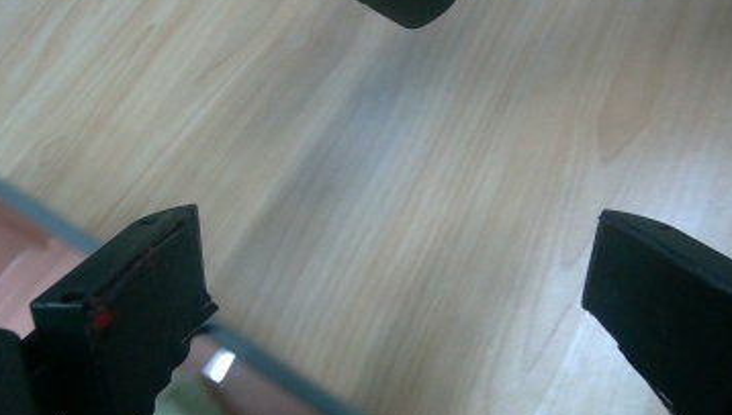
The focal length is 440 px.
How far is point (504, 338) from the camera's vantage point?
192 mm

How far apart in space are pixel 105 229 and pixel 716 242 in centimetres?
29.6

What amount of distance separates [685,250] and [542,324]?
0.418 feet

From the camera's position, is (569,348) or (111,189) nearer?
(569,348)

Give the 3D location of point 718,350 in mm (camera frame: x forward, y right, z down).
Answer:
(66, 51, 21)

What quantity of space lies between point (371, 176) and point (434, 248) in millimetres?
49

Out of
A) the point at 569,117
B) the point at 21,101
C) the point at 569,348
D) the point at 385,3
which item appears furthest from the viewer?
the point at 21,101

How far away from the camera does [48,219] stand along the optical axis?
0.236 meters

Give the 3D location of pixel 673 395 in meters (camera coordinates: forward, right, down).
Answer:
(0.074, 0.051, 0.031)

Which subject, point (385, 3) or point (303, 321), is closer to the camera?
point (385, 3)

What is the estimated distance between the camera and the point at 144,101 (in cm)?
26.2

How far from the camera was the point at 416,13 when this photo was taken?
0.096m

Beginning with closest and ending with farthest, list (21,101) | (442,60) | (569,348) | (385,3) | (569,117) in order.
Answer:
(385,3) < (569,348) < (569,117) < (442,60) < (21,101)

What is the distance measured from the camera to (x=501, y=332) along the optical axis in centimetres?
19.3

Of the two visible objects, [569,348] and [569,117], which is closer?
[569,348]

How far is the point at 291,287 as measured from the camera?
20.9 centimetres

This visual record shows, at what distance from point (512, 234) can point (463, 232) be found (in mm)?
23

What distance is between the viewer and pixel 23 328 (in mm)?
208

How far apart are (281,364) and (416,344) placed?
6.1 cm

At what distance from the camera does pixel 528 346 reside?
0.189m

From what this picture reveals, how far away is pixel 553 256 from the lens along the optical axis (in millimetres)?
203

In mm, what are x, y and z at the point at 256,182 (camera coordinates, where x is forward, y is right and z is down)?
(233, -58, -13)

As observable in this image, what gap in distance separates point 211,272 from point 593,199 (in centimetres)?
18.8
